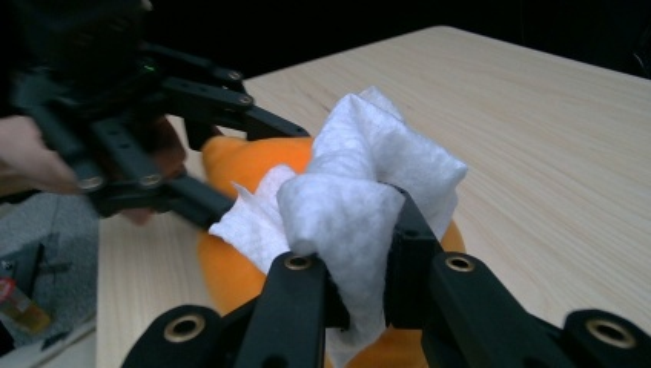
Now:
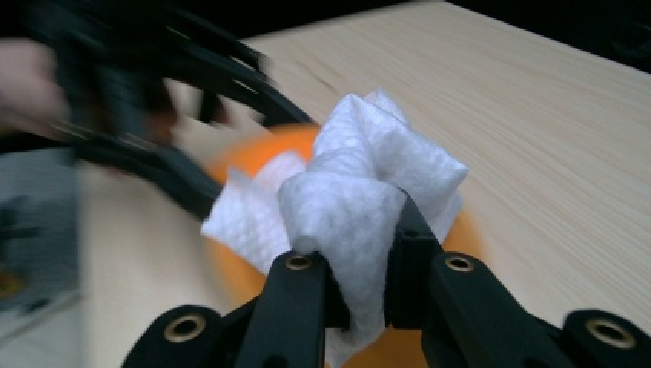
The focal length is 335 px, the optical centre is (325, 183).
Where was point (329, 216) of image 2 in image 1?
moved
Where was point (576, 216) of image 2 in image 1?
[588, 231]
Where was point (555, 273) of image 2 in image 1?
[568, 291]
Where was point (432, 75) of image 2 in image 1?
[435, 98]
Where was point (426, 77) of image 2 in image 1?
[429, 100]
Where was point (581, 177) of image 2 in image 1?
[592, 190]
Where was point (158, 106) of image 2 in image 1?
[167, 141]
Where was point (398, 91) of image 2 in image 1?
[402, 114]
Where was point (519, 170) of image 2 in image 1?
[527, 187]
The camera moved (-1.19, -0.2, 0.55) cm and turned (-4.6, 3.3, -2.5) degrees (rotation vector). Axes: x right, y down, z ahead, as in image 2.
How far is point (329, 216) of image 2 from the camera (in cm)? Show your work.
In image 1: it moved, so can't triangulate
Depth by eye ≈ 7.4 cm
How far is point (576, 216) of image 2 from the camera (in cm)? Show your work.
In image 1: (588, 231)
Lens distortion: small
Corrected for the turn = (588, 231) rotated by (4.6, -3.3, 2.5) degrees = (554, 213)
Disparity in x = 554 - 576 = -22 px
Pixels from centre = 554 - 325 = 229 px
Depth = (focal length × move right - pixels from centre × move ahead) / disparity = (335 × (-1.19) - 229 × 0.55) / (-22) = (-398.65 - 125.95) / (-22) = -524.6 / (-22) = 23.8 cm
